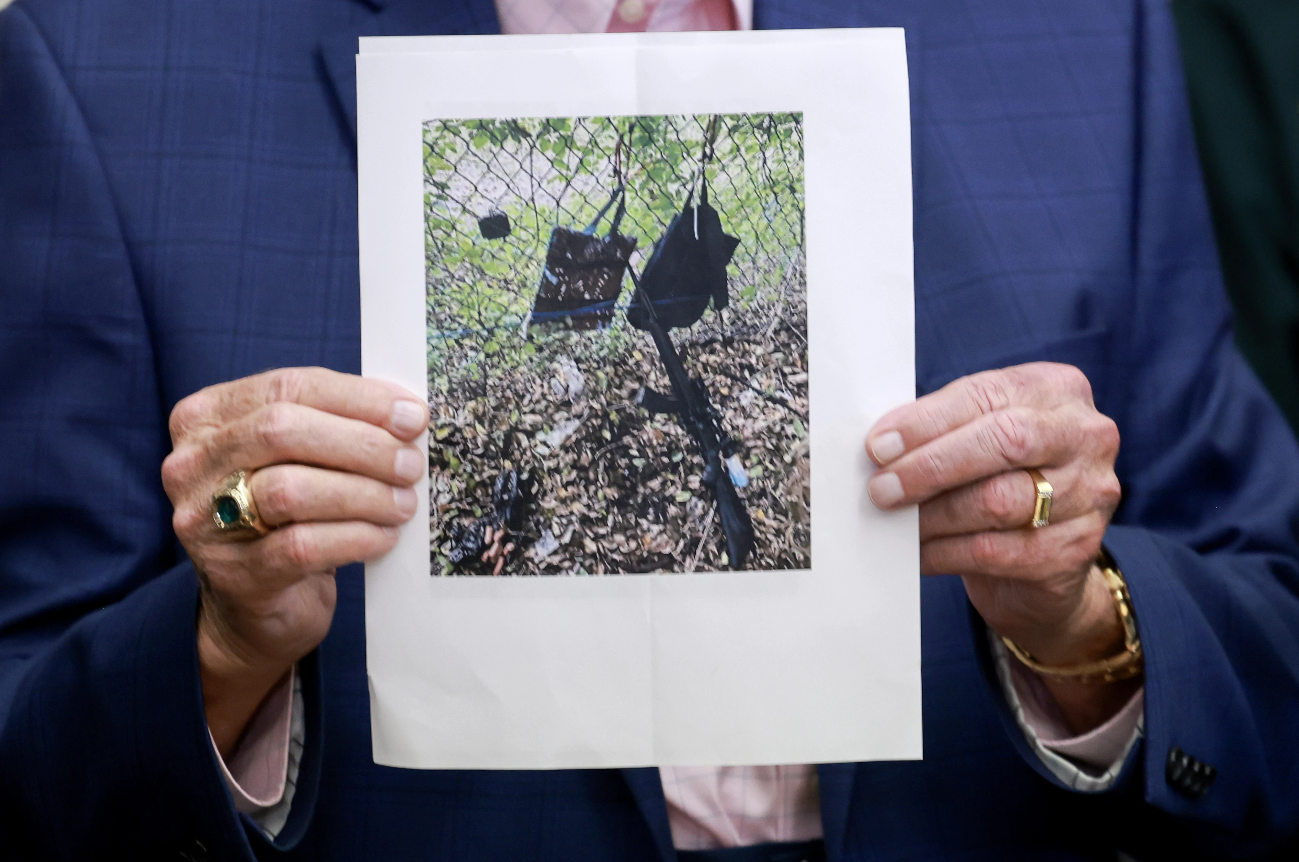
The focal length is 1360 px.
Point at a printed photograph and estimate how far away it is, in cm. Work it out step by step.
Location: (618, 343)
Edge pixels: (614, 117), (622, 573)
Span in the image = √((622 − 614)² + (573 − 117)²) = 456 px
Actual span ≈ 16.6 cm
Depth = focal length × actual span / span in the image = 1360 × 16.6 / 456 = 49.5 cm
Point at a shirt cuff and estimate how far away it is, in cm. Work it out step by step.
Location: (1055, 736)
Edge pixels: (989, 639), (1121, 769)
Span in the image = √((1121 − 989)² + (769 − 639)²) = 185 px
Actual span ≈ 7.9 cm
Depth = focal length × actual span / span in the image = 1360 × 7.9 / 185 = 58.1 cm
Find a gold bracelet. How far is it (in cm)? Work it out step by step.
Location: (1104, 665)
Edge pixels: (1060, 678), (1131, 608)
Span in the image = √((1131 − 1060)² + (678 − 608)²) = 100 px
Actual span ≈ 4.1 cm
Depth = focal length × actual span / span in the image = 1360 × 4.1 / 100 = 55.8 cm
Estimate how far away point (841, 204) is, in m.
0.492
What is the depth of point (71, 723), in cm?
56.4
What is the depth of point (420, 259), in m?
0.488
